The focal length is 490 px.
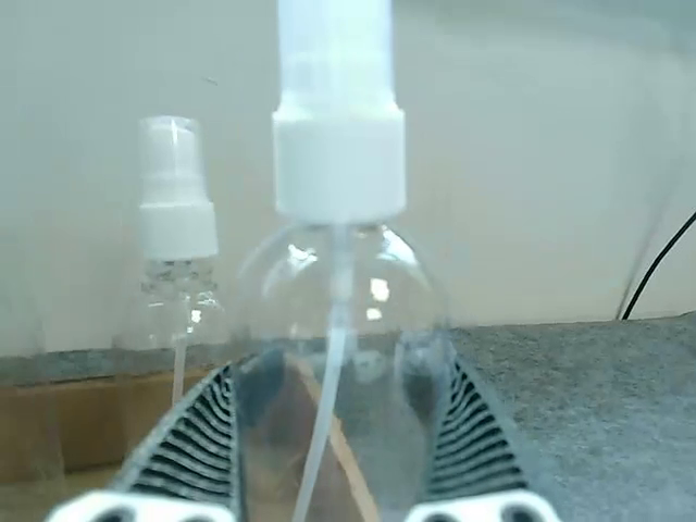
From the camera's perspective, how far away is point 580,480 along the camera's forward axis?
8.83 inches

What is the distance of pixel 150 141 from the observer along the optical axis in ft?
0.465

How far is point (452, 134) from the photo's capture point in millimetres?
310

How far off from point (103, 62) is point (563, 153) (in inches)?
11.17

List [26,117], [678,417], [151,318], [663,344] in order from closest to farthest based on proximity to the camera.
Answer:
[151,318]
[26,117]
[678,417]
[663,344]

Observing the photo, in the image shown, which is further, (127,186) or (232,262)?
(232,262)

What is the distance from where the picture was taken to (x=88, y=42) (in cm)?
24.0

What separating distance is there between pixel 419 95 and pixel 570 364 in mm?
199

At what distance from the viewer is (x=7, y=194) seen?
0.831ft

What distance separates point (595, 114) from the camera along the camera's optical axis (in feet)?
1.088

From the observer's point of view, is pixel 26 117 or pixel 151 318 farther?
pixel 26 117

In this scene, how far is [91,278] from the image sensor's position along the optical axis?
27.9cm

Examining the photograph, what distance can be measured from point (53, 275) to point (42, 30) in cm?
12.6

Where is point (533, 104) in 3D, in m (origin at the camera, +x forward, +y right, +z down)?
(0.317, 0.112, -0.101)

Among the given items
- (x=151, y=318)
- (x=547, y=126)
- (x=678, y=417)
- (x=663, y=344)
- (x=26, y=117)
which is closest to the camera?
(x=151, y=318)

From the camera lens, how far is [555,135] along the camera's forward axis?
33.0 centimetres

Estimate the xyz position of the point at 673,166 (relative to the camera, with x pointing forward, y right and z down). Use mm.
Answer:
(364, 232, -70)

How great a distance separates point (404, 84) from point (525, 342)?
195 millimetres

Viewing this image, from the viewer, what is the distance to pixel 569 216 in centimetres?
35.7

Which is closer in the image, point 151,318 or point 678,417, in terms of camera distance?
point 151,318

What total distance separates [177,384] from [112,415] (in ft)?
0.205

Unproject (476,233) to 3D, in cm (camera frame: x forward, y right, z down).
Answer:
(34.0, 8.1, -1.9)

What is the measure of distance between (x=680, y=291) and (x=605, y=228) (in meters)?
0.105
